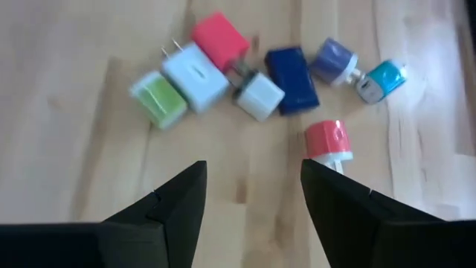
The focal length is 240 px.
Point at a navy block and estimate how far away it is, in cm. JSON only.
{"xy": [294, 68], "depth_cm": 22.2}
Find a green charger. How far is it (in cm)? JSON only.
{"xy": [158, 98], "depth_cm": 18.1}
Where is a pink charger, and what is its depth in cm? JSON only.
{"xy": [219, 40], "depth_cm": 19.8}
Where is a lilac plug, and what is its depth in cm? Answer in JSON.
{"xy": [335, 59], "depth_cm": 21.9}
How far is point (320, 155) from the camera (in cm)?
20.1
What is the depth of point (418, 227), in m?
0.047
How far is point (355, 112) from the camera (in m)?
0.244
